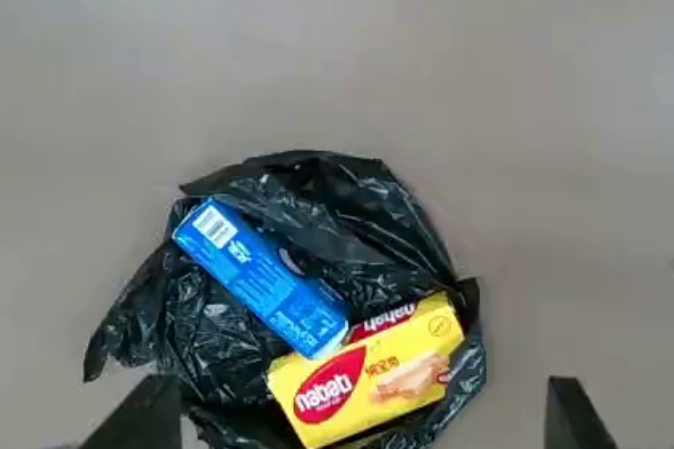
Query: Grasp planning: width of the yellow snack at (390,368)?
Result: 10.4cm
Query: How long is the yellow snack at (390,368) at its longest point?
Result: 19.7cm
Query: Between the yellow snack at (390,368) and the black bag at (349,191), what's the distance?
Result: 18.3cm
Query: Quick one: depth of the black bag at (349,191)?
Result: 58.9cm
